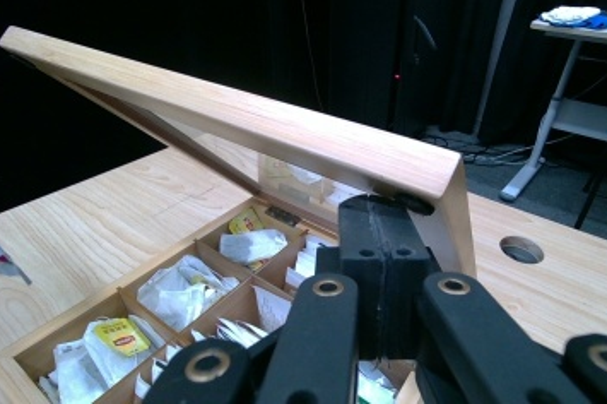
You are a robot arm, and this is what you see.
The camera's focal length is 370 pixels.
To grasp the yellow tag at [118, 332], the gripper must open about 19 millimeters.
